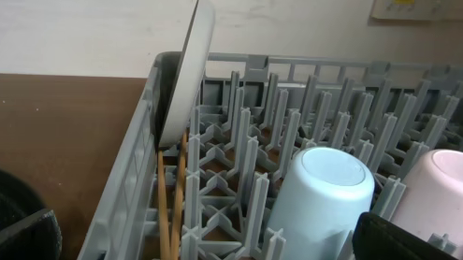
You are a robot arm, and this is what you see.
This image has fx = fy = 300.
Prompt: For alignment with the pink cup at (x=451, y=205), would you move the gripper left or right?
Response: right

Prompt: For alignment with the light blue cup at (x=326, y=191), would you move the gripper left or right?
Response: right

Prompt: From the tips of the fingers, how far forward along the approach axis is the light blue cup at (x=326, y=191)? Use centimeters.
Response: 9.1 cm

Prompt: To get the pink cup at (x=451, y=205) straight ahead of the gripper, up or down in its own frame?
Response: down

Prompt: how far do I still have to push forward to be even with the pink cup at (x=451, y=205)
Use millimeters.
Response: 97 mm

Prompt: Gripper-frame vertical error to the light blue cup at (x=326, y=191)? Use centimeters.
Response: 5.9 cm down

